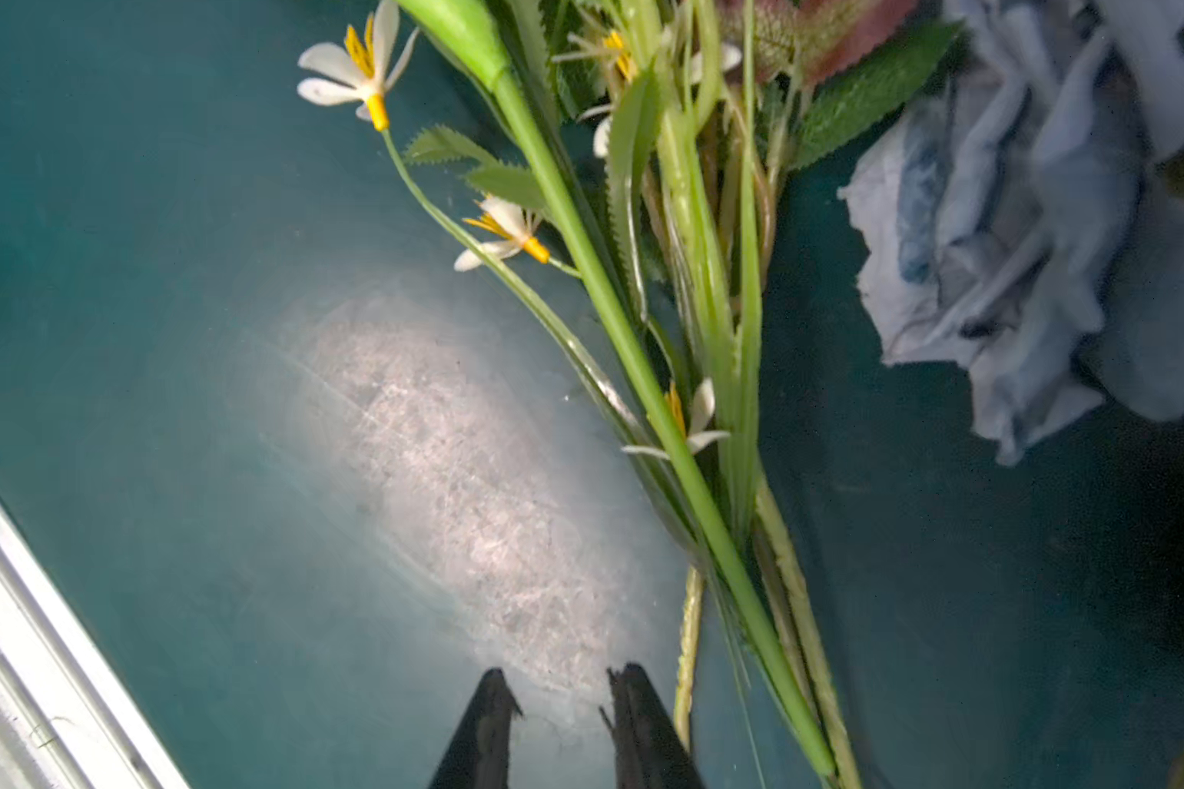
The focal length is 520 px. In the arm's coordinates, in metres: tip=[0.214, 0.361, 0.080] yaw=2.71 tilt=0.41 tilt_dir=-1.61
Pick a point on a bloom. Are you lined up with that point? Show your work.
Bloom: at (354, 65)
Going straight down, the gripper lands at: (588, 574)
Error right in the image ≈ -0.069 m
Error up in the image ≈ 0.140 m
Image right, in the arm's axes = (cos(yaw), sin(yaw)) = (cos(2.71), sin(2.71)) = (-0.908, 0.418)
Image up, in the arm's axes = (-sin(yaw), cos(yaw)) = (-0.418, -0.908)
Move = error right · image right + error up · image up = -0.069 · (-0.908, 0.418) + 0.140 · (-0.418, -0.908) = (0.004, -0.156) m
Target = tip + move = (0.214, 0.361) + (0.004, -0.156) = (0.218, 0.205) m
Distance to move = √(0.004² + (-0.156)²) = 0.156 m
Lined up (within 0.02 m)? 0.156 ≥ 0.02, so no
